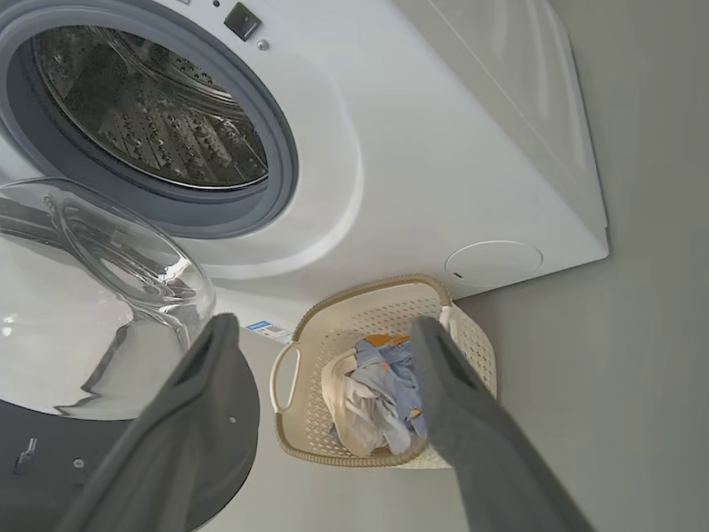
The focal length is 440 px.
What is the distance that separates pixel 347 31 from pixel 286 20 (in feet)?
0.147

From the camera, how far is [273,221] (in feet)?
1.762

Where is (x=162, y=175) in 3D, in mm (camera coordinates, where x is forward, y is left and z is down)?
(580, 262, -123)

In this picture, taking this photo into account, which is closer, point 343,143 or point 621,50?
point 343,143

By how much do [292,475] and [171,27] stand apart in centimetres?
66.8

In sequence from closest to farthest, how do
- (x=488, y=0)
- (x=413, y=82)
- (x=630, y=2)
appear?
(x=413, y=82)
(x=488, y=0)
(x=630, y=2)

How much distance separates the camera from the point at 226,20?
315mm

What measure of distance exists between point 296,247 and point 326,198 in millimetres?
111

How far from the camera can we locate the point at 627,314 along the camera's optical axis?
487 mm

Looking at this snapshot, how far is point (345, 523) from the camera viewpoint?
0.610 metres

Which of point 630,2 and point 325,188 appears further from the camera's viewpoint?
point 630,2

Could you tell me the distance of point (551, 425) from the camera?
1.602ft

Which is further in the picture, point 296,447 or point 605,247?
point 296,447

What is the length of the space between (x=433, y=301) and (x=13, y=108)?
505mm

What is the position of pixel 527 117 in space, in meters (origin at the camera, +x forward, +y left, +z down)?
(0.423, -0.160, -0.138)

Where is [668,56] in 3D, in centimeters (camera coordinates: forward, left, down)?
(58.9, -40.4, -27.0)

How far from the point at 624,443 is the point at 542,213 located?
0.227 m

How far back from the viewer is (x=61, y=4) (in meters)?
0.311

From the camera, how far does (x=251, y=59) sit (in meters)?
0.343

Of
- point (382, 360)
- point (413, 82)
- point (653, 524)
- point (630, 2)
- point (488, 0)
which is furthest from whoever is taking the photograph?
point (630, 2)

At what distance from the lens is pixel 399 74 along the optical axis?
1.069ft

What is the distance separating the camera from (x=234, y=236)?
1.846ft

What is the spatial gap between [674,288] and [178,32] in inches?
20.34
